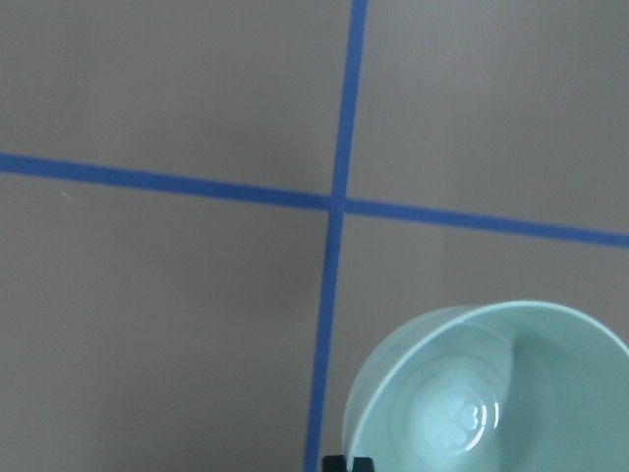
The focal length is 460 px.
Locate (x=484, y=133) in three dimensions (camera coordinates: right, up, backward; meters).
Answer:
(0.133, 0.083, -0.359)

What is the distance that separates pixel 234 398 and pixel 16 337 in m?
0.144

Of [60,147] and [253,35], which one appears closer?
[60,147]

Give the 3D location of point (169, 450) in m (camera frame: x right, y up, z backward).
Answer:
(-0.099, -0.144, -0.310)

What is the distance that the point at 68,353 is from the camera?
0.292 metres

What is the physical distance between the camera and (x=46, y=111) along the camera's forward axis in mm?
285

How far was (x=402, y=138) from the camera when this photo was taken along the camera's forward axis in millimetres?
344

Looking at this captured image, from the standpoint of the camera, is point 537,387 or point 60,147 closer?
point 537,387

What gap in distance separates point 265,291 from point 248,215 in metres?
0.055

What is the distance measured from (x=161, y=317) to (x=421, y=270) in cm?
19.0

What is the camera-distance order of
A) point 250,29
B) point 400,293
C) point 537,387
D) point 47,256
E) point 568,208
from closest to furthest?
point 537,387, point 47,256, point 250,29, point 400,293, point 568,208

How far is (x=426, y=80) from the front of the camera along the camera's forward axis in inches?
13.72

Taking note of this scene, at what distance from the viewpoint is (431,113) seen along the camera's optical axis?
1.150 ft

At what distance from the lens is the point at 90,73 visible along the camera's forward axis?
291mm

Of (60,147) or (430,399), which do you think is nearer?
(430,399)

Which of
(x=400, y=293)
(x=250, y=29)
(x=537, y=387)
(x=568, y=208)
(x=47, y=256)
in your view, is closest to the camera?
(x=537, y=387)

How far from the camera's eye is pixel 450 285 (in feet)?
1.158

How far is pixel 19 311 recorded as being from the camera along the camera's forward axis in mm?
284

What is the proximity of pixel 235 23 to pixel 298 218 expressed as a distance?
0.140 meters

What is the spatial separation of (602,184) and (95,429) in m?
0.423

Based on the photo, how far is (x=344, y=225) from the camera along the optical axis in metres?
0.330

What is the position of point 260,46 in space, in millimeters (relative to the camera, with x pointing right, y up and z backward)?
(-38, 133, -318)

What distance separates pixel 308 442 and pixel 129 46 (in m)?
0.295
